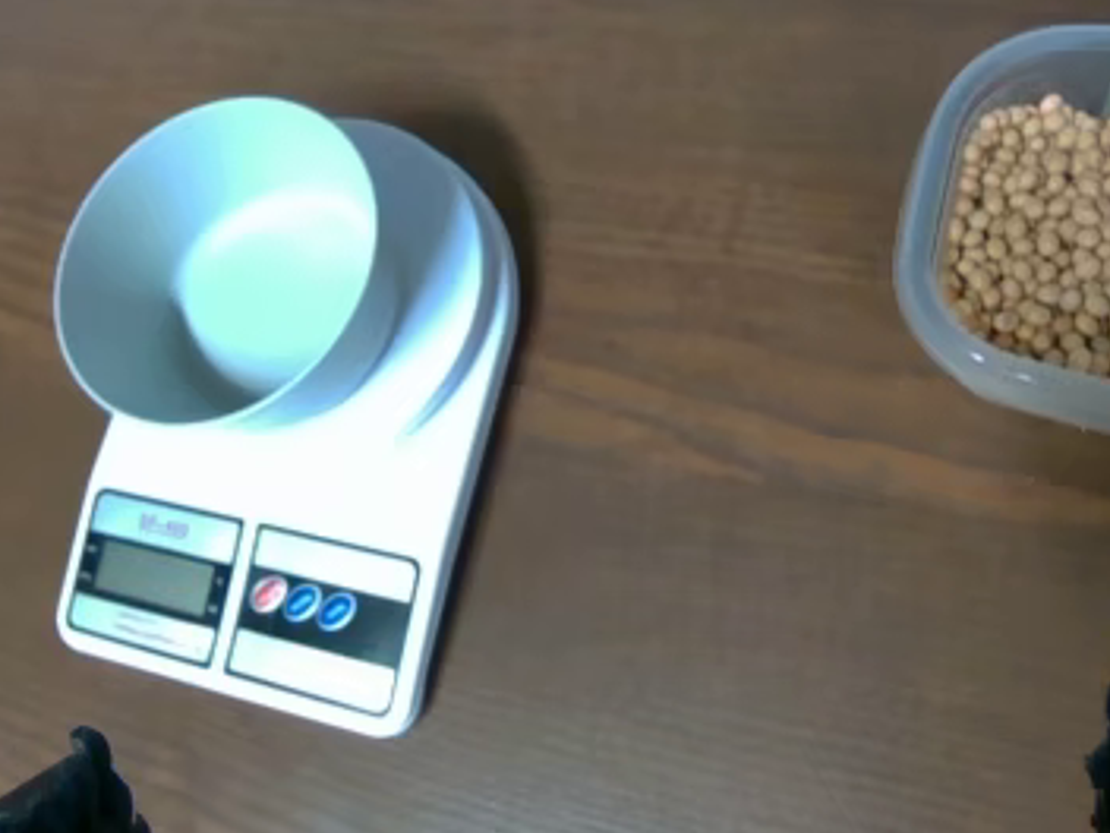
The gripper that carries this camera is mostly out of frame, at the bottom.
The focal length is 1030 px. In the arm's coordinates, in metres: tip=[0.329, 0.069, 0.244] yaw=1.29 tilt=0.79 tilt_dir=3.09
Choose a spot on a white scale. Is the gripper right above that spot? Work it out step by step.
White scale: at (269, 537)
Spot straight below the gripper: (764, 806)
Gap right in the image ≈ -0.173 m
Gap up in the image ≈ 0.092 m
Image right, in the arm's axes = (cos(yaw), sin(yaw)) = (cos(1.29), sin(1.29)) = (0.277, 0.961)
Image up, in the arm's axes = (-sin(yaw), cos(yaw)) = (-0.961, 0.277)
Move = gap right · image right + gap up · image up = -0.173 · (0.277, 0.961) + 0.092 · (-0.961, 0.277) = (-0.136, -0.141) m
Target = tip + move = (0.329, 0.069) + (-0.136, -0.141) = (0.193, -0.072) m
Distance to move = √((-0.136)² + (-0.141)²) = 0.196 m
Lined up (within 0.02 m)? 0.196 ≥ 0.02, so no
